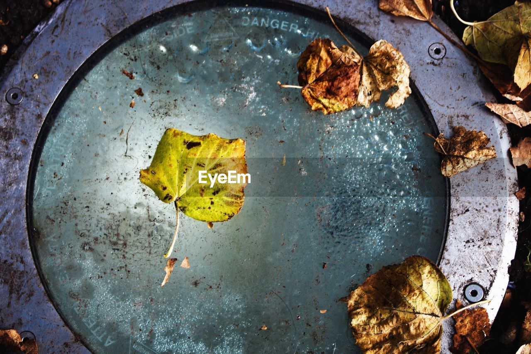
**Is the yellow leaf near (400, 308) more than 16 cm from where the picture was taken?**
yes

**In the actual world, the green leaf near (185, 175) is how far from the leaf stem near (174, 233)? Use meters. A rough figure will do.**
0.04 m

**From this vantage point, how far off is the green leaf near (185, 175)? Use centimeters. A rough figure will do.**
33 cm

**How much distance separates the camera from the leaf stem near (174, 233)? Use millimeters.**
344 mm

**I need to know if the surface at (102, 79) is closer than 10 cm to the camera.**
no

